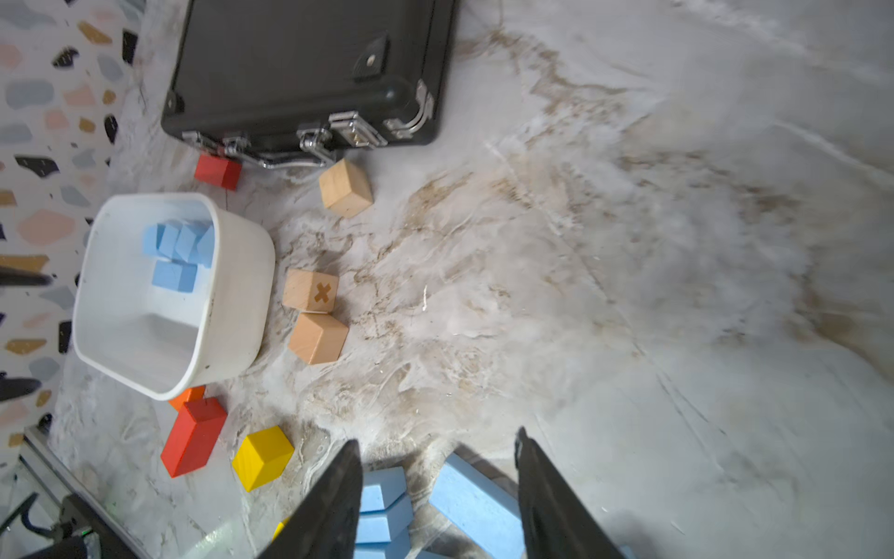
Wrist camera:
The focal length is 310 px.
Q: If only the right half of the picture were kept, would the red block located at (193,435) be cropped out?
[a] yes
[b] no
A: a
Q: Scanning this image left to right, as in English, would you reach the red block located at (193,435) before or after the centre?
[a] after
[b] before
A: b
